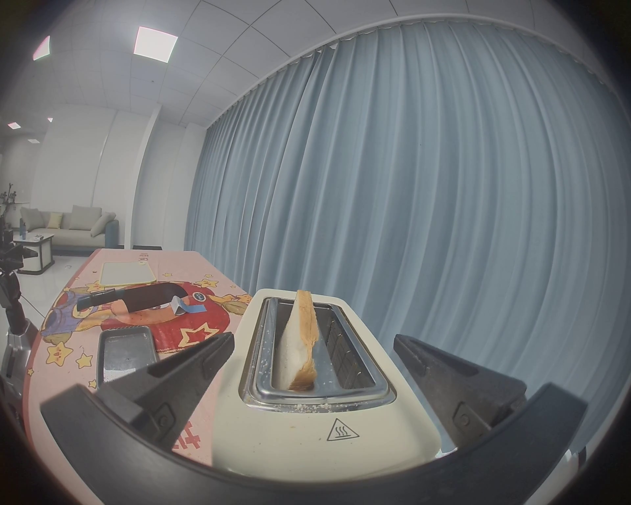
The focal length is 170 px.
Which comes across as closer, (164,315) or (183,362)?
(183,362)

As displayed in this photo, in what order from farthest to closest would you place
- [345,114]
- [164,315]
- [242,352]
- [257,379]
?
[345,114] → [164,315] → [242,352] → [257,379]

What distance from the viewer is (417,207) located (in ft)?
2.268

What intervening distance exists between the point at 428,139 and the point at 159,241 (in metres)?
4.489

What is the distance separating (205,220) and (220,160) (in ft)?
3.035

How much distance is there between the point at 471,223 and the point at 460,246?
4.24 inches

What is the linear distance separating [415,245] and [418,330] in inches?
15.70

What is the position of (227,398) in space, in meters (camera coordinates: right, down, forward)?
(-0.047, 0.078, 0.067)

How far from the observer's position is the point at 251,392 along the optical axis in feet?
0.249

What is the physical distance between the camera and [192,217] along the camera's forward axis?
2864 mm

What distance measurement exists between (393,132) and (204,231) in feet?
8.559

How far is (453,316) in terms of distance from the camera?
578mm

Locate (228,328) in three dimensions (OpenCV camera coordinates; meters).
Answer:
(-0.200, 0.175, 0.346)

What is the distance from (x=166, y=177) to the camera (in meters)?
2.689

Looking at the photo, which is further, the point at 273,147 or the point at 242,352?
the point at 273,147

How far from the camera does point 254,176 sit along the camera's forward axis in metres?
1.442

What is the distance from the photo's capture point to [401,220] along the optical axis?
0.733m

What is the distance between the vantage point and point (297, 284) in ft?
3.724

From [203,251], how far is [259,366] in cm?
274.5

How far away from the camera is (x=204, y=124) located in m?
2.769

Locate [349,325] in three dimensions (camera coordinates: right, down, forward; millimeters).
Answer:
(39, 83, 183)

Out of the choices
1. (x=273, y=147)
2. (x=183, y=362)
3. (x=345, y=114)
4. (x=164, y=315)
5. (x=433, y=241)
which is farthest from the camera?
(x=273, y=147)

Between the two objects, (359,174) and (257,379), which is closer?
(257,379)
